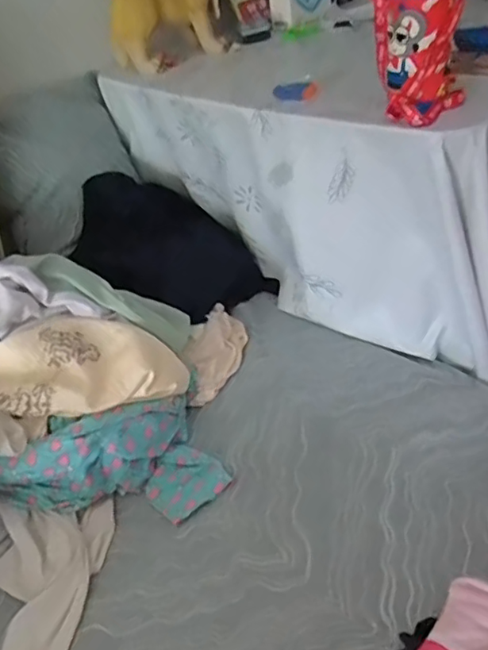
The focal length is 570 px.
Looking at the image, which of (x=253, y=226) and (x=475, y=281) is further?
(x=253, y=226)

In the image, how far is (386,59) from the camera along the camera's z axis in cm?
67.5

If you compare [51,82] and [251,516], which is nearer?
[251,516]

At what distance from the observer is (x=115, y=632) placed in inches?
23.16

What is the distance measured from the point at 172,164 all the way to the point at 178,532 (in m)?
0.66

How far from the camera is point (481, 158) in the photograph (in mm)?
623

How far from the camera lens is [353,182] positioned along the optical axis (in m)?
0.73

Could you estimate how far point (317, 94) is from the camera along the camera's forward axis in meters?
0.77

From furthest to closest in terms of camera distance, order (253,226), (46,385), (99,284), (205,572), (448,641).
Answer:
1. (253,226)
2. (99,284)
3. (46,385)
4. (205,572)
5. (448,641)

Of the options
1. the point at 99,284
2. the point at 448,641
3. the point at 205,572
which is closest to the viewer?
the point at 448,641

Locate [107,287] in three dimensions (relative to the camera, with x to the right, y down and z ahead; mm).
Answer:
(-186, -51, 792)

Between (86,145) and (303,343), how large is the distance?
533 millimetres

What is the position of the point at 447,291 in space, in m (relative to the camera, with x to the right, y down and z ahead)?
(0.286, -0.047, 0.777)

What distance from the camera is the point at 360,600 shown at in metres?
0.57

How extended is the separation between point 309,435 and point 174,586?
0.795ft

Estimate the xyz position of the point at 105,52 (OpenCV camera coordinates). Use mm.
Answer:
(-249, -493, 1043)

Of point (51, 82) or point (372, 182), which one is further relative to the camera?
point (51, 82)

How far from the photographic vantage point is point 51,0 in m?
0.97

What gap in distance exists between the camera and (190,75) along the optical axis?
0.99m

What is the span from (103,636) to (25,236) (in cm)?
70.4

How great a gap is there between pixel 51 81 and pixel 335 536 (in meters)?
0.91

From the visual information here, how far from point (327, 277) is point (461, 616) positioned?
511 mm

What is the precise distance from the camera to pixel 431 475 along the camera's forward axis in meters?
0.66
